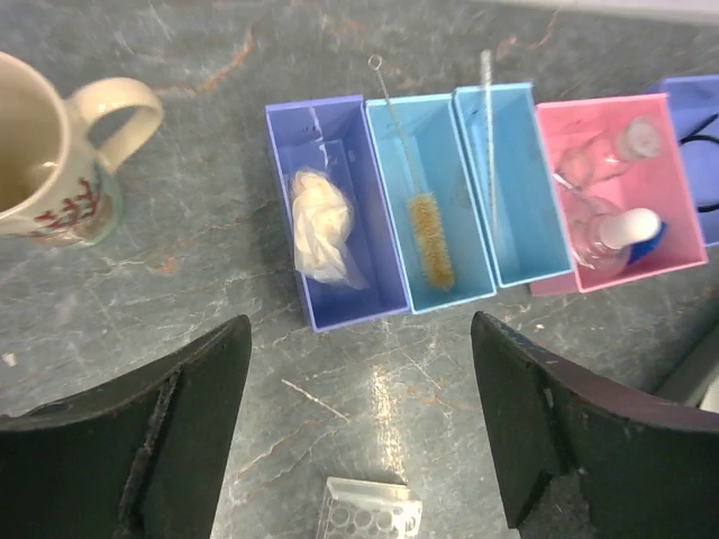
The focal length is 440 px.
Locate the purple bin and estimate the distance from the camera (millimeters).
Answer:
(296, 124), 348 millimeters

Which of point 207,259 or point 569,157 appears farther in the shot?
point 569,157

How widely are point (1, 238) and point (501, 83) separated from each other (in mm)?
470

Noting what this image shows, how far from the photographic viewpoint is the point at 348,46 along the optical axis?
42.0 cm

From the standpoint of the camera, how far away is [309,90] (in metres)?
0.40

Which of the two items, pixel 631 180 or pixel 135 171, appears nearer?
pixel 135 171

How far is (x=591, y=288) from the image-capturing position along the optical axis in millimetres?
373

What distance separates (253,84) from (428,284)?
23.8cm

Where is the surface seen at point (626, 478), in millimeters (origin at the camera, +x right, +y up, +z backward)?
(37, -30, -62)

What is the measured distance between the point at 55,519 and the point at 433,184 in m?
0.38

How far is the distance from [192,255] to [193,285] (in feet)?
0.08

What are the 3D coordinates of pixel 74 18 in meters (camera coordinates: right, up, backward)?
(-0.240, 0.208, -0.359)

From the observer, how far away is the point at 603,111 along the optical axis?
16.45 inches

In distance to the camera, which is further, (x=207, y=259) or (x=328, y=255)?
(x=207, y=259)

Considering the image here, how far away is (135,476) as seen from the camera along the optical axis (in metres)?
0.08

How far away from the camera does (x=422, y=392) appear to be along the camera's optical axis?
0.40m

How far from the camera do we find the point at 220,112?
381mm

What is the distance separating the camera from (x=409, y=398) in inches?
15.61
